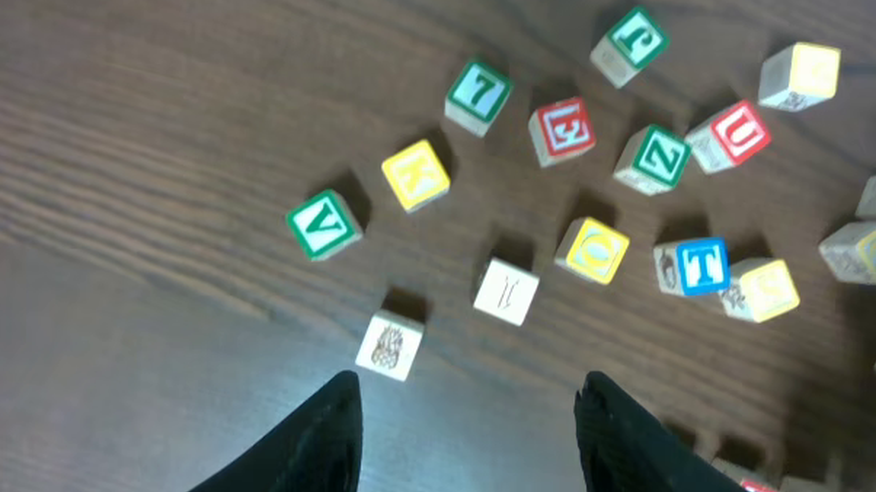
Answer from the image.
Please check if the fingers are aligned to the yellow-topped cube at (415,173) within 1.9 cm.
No

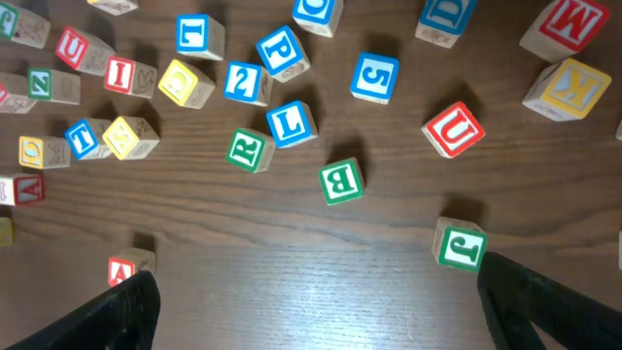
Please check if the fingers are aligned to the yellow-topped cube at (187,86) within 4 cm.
No

